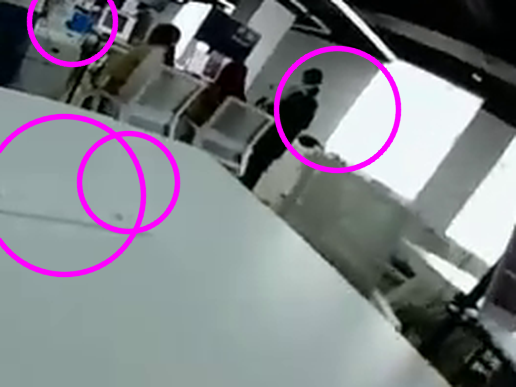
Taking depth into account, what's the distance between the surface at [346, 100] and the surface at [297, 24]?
5.7ft

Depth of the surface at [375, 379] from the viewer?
1.6ft

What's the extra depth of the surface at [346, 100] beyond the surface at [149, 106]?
10.3ft

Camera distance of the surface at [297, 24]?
20.9ft

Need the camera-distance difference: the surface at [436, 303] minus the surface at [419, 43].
-9.2ft

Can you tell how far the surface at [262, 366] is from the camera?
1.2ft

